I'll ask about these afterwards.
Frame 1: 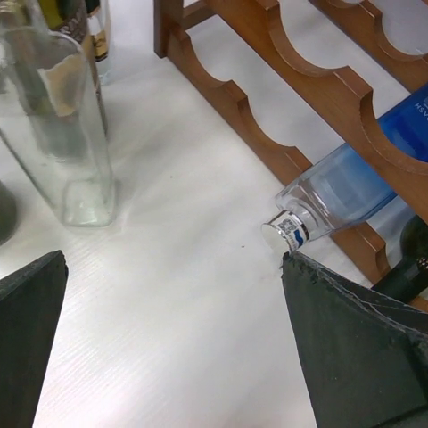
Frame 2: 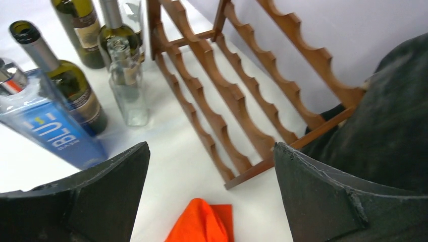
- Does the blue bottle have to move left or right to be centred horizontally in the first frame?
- Left.
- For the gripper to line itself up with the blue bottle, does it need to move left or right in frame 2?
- Left.
